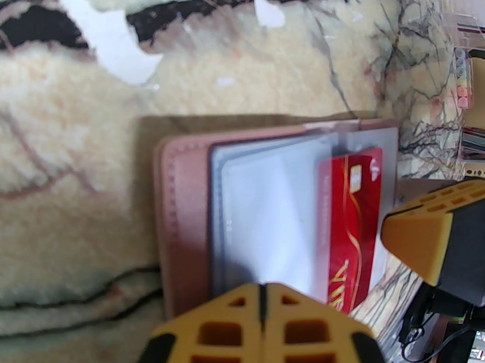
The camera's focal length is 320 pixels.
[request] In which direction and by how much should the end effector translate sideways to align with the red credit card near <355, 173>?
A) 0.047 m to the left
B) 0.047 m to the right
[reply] B
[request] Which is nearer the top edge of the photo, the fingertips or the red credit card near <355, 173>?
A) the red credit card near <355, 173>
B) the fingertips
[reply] A
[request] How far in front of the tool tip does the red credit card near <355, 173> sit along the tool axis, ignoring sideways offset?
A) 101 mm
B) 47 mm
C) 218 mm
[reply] B
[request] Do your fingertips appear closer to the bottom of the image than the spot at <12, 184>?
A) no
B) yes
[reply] B
